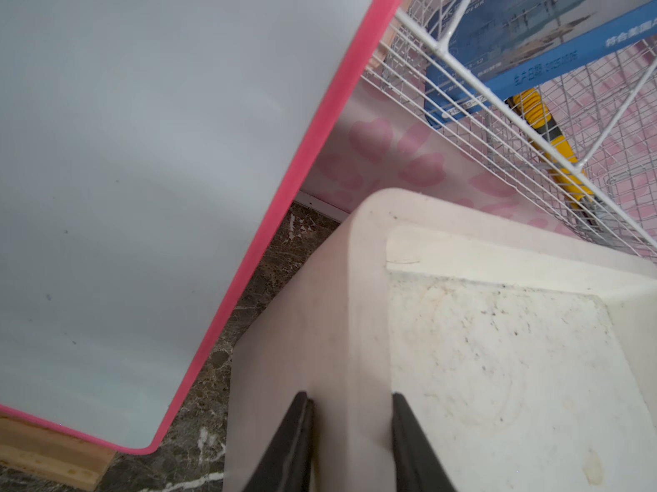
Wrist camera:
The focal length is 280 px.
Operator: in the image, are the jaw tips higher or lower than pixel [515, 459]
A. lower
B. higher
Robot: B
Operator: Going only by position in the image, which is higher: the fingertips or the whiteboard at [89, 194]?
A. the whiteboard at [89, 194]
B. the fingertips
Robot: A
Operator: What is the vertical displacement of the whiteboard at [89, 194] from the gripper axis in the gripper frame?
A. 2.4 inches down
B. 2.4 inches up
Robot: B
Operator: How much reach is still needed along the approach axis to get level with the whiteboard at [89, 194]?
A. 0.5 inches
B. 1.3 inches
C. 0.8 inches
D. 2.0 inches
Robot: B
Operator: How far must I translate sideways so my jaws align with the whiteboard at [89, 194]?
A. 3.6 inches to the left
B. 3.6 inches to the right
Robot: A
